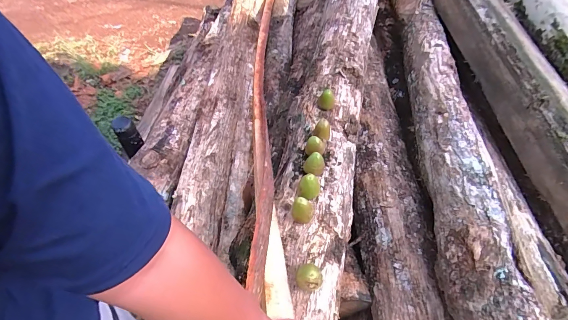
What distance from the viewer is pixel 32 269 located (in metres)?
0.241

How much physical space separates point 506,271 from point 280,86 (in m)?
0.946

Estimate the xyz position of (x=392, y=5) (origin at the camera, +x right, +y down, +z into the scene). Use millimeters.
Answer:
(496, -703, 1420)

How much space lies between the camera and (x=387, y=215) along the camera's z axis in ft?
2.436

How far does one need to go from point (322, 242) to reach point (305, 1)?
1.494m

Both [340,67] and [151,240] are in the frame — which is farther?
[340,67]

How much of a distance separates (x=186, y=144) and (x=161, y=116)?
0.169 metres

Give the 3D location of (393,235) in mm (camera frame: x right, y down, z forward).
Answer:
(259, 178, 711)

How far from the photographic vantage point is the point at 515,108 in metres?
0.837

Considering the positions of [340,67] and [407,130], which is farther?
[407,130]

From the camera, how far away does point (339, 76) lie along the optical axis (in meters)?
0.869

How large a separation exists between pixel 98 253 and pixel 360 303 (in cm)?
58.8

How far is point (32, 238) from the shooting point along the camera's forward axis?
0.729 feet

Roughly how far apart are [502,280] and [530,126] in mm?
487

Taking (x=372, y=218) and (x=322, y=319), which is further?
(x=372, y=218)

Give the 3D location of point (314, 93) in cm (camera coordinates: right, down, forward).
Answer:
(8.5, -17.9, 84.0)

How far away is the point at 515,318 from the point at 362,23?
891mm

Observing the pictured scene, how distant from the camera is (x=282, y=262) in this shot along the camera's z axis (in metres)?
0.579

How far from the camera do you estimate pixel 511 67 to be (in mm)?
852

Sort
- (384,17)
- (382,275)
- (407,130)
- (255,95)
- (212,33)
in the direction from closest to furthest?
1. (382,275)
2. (255,95)
3. (407,130)
4. (384,17)
5. (212,33)

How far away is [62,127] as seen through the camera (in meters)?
0.229

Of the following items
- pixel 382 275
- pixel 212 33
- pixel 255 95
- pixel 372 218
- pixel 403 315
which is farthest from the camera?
pixel 212 33

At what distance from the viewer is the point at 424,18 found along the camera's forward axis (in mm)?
1084
